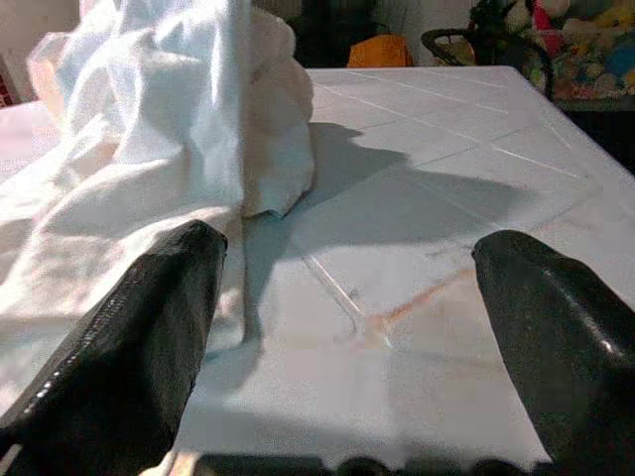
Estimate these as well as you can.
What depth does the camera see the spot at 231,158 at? Around 8.2 in.
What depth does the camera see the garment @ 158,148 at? Around 7.8 in.
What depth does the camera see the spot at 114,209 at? Around 7.0 in.
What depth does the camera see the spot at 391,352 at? Around 6.0 in.
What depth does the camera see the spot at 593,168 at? Around 11.6 in.
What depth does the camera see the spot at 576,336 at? Around 2.6 in.
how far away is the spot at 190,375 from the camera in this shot Looks like 3.1 in.
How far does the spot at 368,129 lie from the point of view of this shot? Depth: 15.7 in.
